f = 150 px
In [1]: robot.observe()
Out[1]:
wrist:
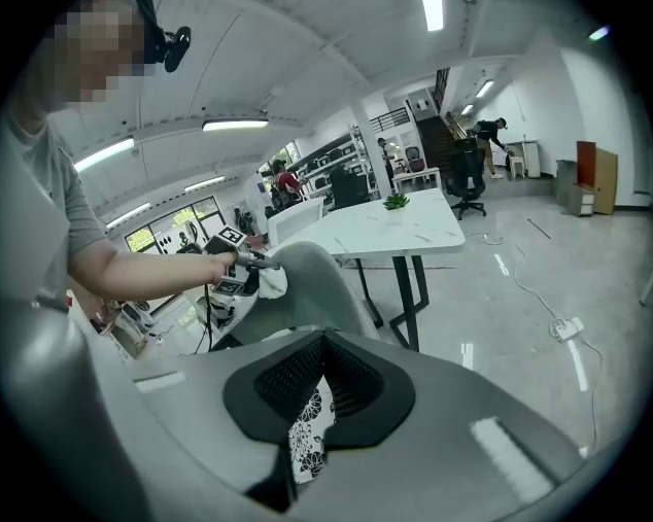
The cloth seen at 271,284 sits 0.38 meters from the camera.
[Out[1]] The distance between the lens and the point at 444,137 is 4.09 meters.
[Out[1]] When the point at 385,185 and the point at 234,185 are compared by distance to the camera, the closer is the point at 385,185.
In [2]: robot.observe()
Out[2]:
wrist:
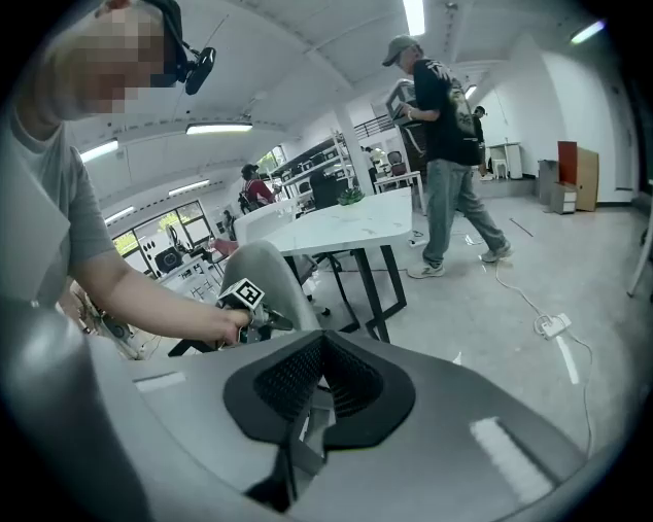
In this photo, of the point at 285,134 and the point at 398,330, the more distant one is the point at 285,134.
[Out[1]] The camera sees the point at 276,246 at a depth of 0.72 meters.
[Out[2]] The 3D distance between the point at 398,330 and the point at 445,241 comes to 0.77 meters.
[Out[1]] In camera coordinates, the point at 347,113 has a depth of 5.32 meters.
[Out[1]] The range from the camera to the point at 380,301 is 1.21 meters.
